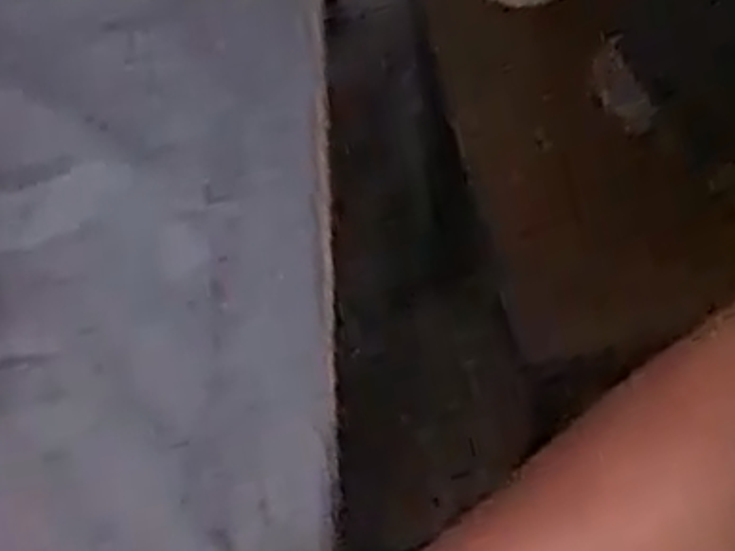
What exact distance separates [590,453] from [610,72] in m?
0.56

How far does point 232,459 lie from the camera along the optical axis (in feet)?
1.79

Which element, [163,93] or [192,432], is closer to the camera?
[192,432]

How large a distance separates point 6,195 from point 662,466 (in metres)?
0.32

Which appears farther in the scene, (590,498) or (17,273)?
(17,273)

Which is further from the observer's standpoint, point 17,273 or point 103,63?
point 103,63

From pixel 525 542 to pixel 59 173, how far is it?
28.5 centimetres

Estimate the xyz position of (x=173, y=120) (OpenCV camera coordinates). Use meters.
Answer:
(-0.089, -0.072, 0.659)

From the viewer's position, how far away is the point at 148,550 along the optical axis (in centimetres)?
52.1

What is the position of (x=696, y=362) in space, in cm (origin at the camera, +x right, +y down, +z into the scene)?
(10.9, 2.9, 46.3)

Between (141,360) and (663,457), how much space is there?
22.5cm

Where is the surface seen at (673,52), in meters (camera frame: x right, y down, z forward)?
(0.212, -0.155, 0.971)

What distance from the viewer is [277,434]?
0.55 m

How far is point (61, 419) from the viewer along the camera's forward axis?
0.56m

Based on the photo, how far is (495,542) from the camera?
462 millimetres

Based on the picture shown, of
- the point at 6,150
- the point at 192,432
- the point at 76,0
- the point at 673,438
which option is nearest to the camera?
the point at 673,438

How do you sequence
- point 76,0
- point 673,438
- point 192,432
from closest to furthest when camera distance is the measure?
point 673,438 < point 192,432 < point 76,0

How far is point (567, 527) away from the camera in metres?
0.46

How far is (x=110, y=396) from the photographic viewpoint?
56.9 centimetres

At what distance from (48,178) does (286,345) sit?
5.25 inches

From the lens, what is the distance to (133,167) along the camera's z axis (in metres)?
0.63

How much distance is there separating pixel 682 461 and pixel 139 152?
0.30 metres

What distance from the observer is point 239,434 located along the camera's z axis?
55.3 centimetres
